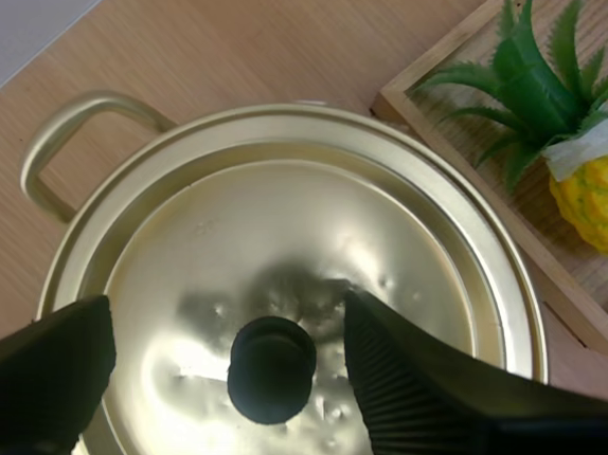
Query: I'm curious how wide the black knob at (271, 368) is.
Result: about 0.023 meters
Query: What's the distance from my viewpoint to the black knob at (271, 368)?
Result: about 0.112 meters
